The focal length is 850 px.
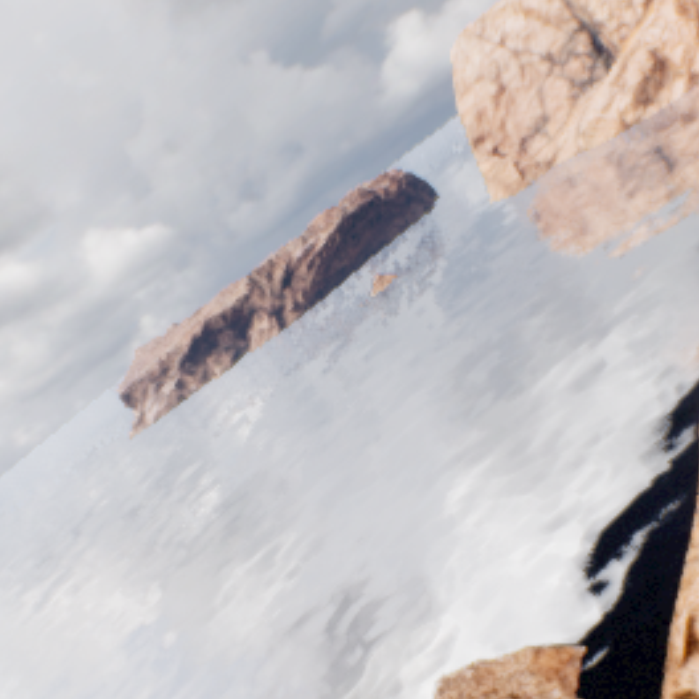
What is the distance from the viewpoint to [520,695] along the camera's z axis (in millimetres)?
38684

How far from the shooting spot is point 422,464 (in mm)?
75336

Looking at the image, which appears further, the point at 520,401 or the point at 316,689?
the point at 520,401

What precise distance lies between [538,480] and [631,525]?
1207 centimetres

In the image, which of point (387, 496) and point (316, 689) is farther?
point (387, 496)

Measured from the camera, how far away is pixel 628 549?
148 feet

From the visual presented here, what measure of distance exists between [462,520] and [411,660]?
1418 centimetres

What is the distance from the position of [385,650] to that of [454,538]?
10536 mm

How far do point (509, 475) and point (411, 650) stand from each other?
683 inches

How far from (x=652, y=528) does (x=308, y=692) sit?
80.6 feet

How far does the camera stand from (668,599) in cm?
3946

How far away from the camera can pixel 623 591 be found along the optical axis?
42095 mm

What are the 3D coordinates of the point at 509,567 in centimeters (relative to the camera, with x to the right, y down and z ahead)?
(1000, 1384, 5100)

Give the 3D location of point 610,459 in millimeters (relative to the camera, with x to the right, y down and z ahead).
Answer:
(17110, 7557, 54835)

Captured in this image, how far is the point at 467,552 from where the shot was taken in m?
56.1

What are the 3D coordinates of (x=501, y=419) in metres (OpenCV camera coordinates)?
(13.11, 6.55, 72.49)

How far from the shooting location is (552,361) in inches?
3021

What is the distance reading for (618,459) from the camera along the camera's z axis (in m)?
54.2

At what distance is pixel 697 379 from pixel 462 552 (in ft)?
63.7

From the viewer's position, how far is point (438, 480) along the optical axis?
69.8m
